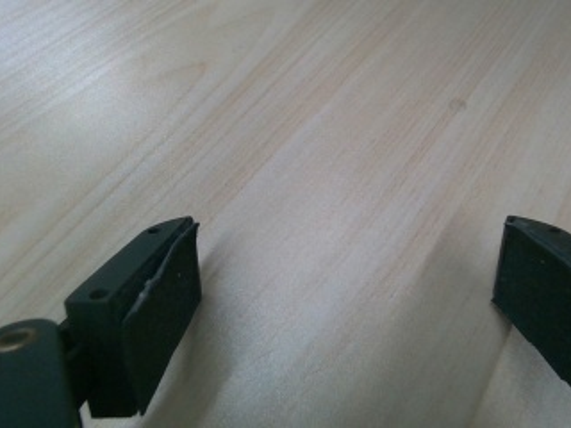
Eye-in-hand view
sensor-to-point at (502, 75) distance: 14.1 cm
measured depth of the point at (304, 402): 9.5 cm
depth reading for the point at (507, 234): 8.3 cm
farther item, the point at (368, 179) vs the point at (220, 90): the point at (220, 90)
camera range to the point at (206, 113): 13.9 cm
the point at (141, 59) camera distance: 15.3 cm
